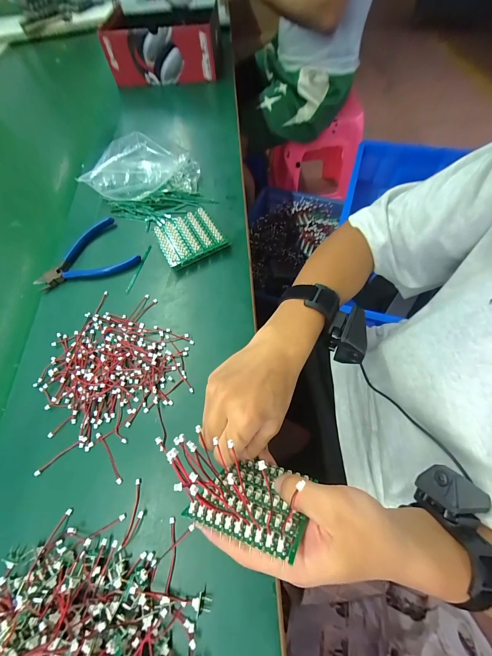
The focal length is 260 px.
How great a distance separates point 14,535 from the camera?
0.251 m

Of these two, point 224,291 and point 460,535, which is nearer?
point 460,535

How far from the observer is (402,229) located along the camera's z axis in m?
0.285

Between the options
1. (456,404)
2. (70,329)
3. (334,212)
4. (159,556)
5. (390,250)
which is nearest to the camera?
(159,556)

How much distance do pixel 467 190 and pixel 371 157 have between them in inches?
31.57

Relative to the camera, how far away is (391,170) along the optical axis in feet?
2.989

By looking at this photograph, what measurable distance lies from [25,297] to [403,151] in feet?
3.615

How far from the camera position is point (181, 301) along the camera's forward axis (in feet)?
1.173

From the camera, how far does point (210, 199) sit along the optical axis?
1.454ft

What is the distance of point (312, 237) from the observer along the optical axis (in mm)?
861

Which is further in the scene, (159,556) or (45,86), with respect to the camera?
(45,86)

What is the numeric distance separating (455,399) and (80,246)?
52.4cm

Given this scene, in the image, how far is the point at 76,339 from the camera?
1.096ft

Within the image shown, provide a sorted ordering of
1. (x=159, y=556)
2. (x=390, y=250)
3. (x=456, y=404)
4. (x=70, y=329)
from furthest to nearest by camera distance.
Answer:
1. (x=70, y=329)
2. (x=390, y=250)
3. (x=456, y=404)
4. (x=159, y=556)

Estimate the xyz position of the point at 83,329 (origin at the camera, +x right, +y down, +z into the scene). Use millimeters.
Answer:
(-212, 2, 343)

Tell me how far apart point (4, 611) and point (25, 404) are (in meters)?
0.181

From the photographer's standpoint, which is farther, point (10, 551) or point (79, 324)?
point (79, 324)

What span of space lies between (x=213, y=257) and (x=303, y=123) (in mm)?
876

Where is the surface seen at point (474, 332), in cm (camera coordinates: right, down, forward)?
(20.7, 0.4, 23.9)

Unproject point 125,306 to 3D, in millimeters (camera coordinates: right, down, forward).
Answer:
(-163, -29, 357)

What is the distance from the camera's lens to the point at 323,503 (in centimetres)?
18.3

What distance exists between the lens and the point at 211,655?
0.700 ft

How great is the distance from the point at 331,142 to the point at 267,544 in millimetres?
1325
